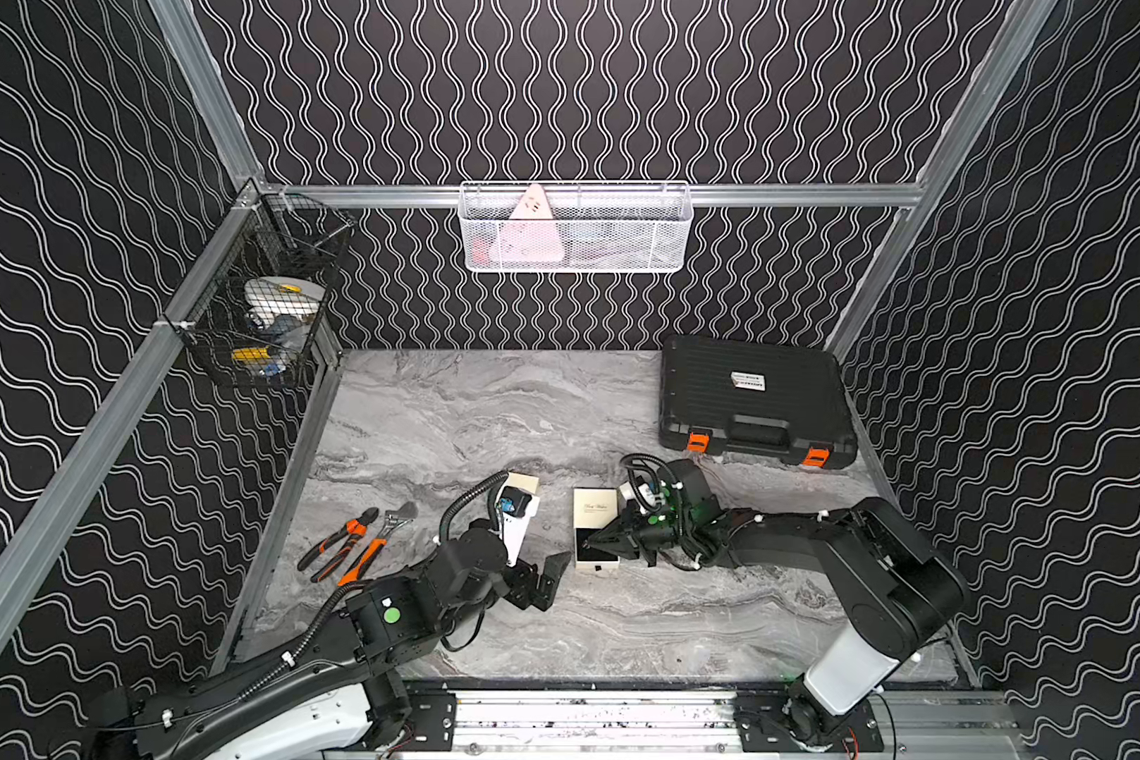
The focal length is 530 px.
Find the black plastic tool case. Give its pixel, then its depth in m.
(717, 397), 1.065 m
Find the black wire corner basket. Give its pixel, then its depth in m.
(254, 314), 0.846 m
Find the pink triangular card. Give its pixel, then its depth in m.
(533, 235), 0.878 m
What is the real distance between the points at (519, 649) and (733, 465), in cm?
53.4
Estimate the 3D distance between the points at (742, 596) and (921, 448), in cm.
44.5
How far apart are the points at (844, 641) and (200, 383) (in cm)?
92.9
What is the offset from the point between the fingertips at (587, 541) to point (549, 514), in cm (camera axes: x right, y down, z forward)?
-6.5, -2.7, 9.4
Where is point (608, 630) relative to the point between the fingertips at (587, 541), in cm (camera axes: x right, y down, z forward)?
3.2, 13.5, -3.3
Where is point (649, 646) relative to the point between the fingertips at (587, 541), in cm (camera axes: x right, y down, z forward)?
9.5, 15.3, -5.0
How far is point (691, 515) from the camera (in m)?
0.749
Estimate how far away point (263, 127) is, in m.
0.883
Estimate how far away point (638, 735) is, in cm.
75.2
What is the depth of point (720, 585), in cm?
88.9
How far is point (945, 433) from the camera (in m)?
0.908
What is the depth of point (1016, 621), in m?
0.755
